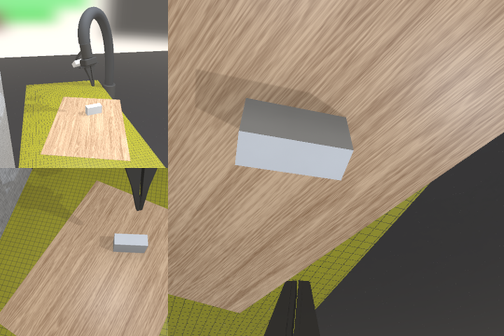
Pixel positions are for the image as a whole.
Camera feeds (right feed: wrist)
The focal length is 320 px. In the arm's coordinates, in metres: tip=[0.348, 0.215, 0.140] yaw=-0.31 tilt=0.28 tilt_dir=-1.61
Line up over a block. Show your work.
Block: pixel (293, 140)
Going straight down, the gripper lands at: (296, 144)
Gap right in the picture ≈ -0.002 m
Gap up in the picture ≈ 0.004 m
Picture right, in the arm's axes = (cos(yaw), sin(yaw)) = (cos(-0.31), sin(-0.31)) = (0.952, -0.305)
Picture up, in the arm's axes = (-sin(yaw), cos(yaw)) = (0.305, 0.952)
Move = gap right × picture right + gap up × picture up = -0.002 × (0.952, -0.305) + 0.004 × (0.305, 0.952) = (-0.001, 0.004) m
Target = tip + move = (0.348, 0.215) + (-0.001, 0.004) = (0.347, 0.219) m
Length of the move = √((-0.001)² + 0.004²) = 0.004 m
Lined up before the move (within 0.02 m)? 0.004 < 0.02, so yes
